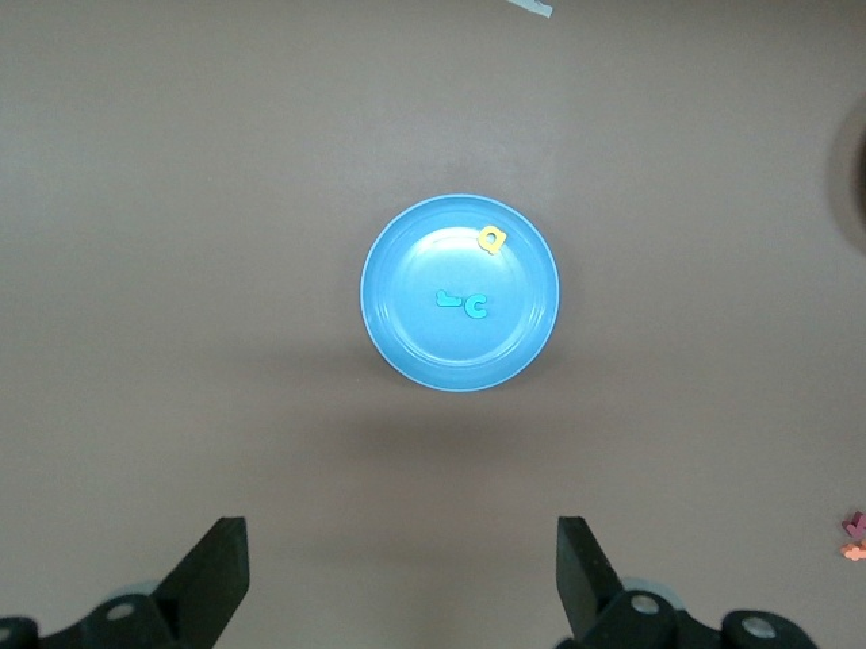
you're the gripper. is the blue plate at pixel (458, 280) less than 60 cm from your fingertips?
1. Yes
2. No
1. Yes
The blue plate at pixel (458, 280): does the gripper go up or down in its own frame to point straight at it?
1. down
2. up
2. up
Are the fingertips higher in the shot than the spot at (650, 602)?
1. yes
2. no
1. yes
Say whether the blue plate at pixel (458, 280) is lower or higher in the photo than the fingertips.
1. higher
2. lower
1. higher
